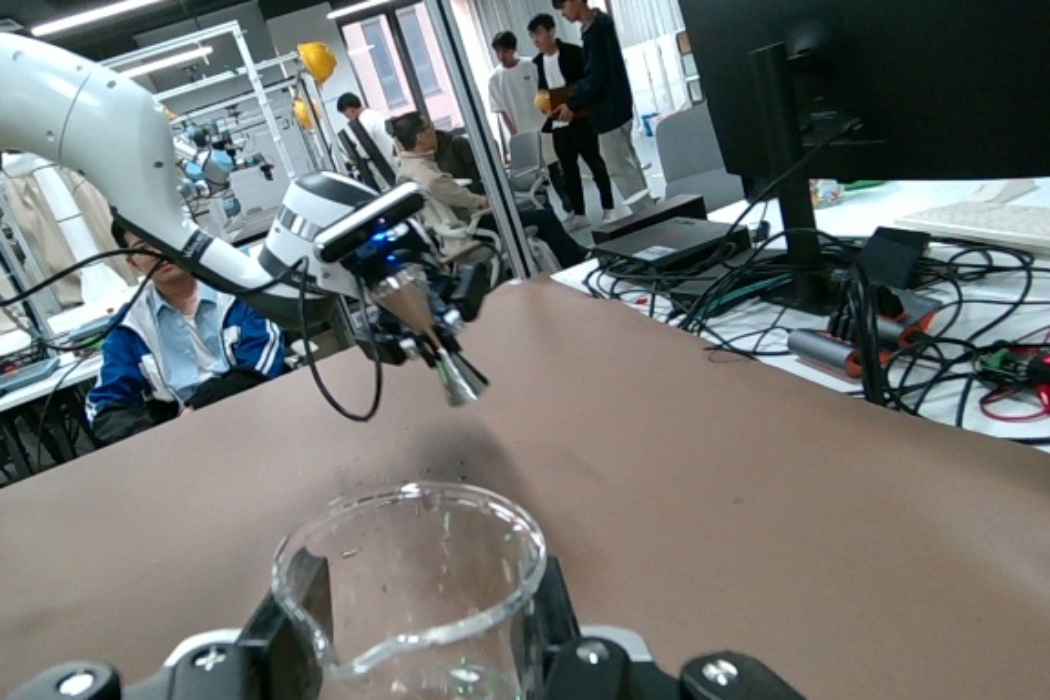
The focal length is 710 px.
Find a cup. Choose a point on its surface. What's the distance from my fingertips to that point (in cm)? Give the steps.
Where the fingertips would meet: at (424, 589), depth: about 16.4 cm
Cup: at (420, 644), depth: about 11.6 cm
Forward = object depth - fingertip depth = 11.6 - 16.4 = -4.8 cm
Right of the fingertips: about 0.2 cm
Down from the fingertips: about -0.8 cm
Distance = sqrt(forward^2 + right^2 + down^2) = sqrt((-4.8)^2 + 0.2^2 + (-0.8)^2) = 4.9 cm
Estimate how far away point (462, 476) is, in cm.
77.7
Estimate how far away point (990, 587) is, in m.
0.42
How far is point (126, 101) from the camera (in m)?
0.69
